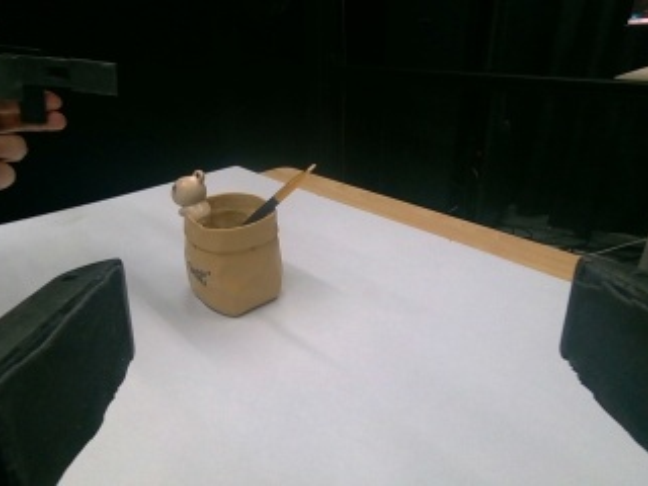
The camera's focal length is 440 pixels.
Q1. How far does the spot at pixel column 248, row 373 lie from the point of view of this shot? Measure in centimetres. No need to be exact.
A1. Somewhere near 29 cm.

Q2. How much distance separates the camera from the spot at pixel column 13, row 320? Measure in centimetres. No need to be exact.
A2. Looks like 6 cm.

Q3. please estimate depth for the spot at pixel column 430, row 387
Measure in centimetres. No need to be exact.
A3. The spot at pixel column 430, row 387 sits about 28 cm away.

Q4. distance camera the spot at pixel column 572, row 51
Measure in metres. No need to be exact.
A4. 1.74 m.

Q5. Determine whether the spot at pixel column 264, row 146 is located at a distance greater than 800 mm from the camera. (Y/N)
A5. Y.

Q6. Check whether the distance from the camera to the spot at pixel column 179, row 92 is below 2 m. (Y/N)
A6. Y.

